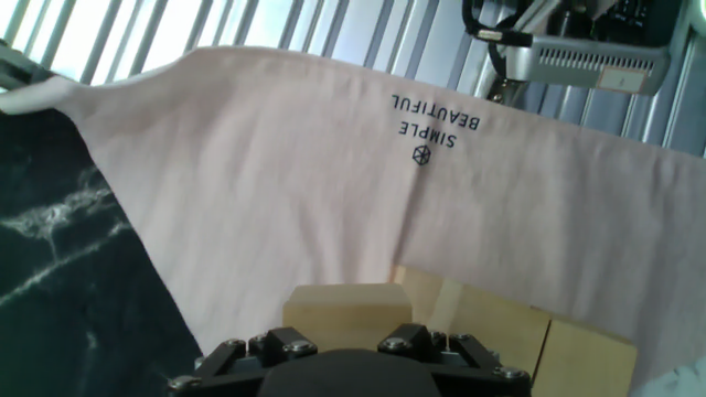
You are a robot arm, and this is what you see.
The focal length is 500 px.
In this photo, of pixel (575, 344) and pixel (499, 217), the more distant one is pixel (499, 217).
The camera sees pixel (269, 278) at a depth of 44.1cm.
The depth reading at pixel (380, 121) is 45.3cm.
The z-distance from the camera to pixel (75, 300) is 43.6cm.
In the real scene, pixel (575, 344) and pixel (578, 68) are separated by 17.6cm, point to point.
